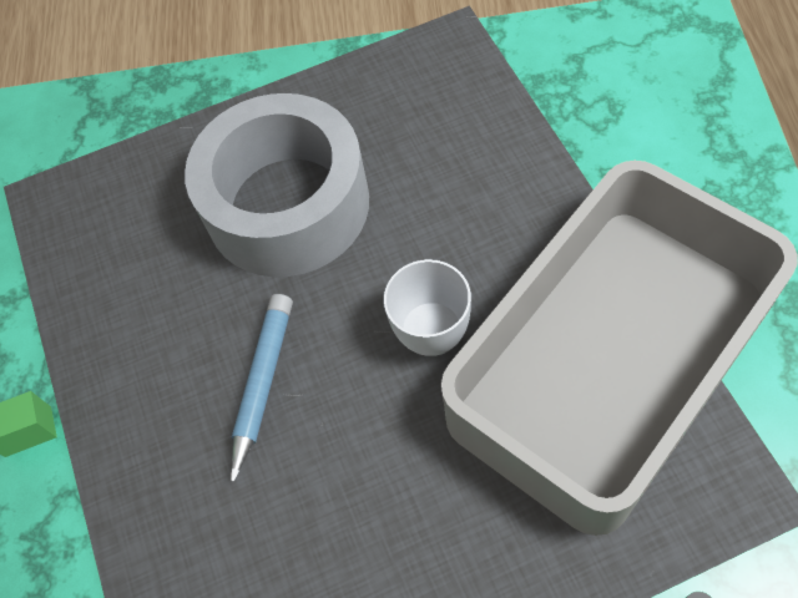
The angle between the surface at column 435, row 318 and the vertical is 90°.
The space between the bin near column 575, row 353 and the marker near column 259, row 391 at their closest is 10.5 centimetres.
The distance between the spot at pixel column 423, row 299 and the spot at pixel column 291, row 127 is 14.7 centimetres.
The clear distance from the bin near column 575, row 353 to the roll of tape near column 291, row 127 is 11.7 centimetres.
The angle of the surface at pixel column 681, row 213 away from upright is 0°.
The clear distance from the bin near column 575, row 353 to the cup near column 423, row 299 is 1.2 centimetres.
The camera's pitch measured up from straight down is 28°.
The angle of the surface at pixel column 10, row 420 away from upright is 90°.
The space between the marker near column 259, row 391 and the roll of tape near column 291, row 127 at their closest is 1.8 centimetres.
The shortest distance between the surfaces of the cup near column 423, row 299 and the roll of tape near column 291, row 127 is 5.7 centimetres.
